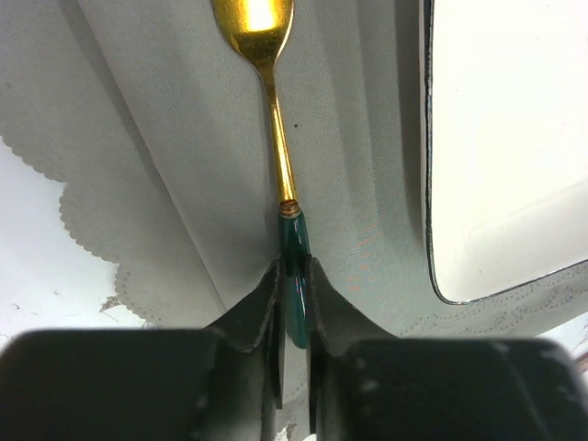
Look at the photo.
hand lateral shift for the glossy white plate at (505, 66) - right 3 in
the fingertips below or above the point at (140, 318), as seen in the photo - above
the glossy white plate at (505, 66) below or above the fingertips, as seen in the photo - above
